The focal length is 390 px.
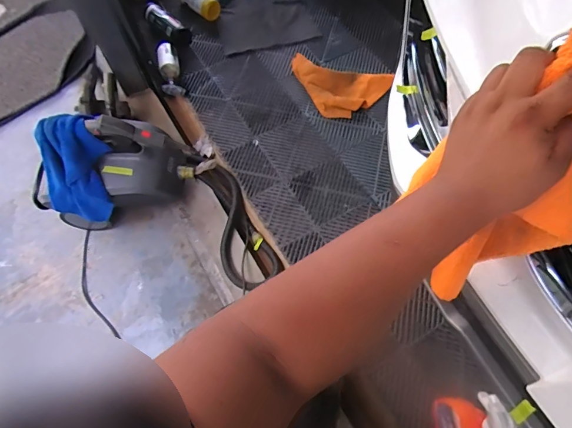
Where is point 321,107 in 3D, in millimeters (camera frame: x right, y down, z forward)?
(123, -375, 1353)

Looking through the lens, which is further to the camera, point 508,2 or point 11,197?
point 11,197

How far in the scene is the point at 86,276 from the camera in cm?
115.6

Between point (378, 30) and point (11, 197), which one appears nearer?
point (11, 197)

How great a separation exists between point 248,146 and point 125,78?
1.965ft

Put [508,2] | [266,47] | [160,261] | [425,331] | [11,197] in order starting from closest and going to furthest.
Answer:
[508,2], [425,331], [160,261], [11,197], [266,47]

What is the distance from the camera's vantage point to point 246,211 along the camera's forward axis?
3.934 ft

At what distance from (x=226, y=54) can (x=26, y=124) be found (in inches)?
30.54

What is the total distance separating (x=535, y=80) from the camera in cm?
31.2

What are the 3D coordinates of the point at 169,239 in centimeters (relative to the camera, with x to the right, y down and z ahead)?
(-35.8, 7.9, 118.2)

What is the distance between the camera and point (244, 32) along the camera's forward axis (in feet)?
5.124

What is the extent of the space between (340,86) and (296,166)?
1.157ft

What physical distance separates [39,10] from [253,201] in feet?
4.186

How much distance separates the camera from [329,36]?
1543mm

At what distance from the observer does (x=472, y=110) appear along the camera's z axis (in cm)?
34.2

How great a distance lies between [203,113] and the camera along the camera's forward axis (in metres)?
1.387

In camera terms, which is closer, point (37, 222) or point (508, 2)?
point (508, 2)

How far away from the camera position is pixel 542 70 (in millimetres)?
311

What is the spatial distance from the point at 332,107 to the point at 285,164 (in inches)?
10.85

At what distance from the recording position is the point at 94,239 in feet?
3.915

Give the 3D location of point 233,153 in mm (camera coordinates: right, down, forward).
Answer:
(-177, -203, 1297)

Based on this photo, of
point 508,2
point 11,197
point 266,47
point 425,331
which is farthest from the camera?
point 266,47

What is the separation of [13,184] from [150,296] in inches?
26.42
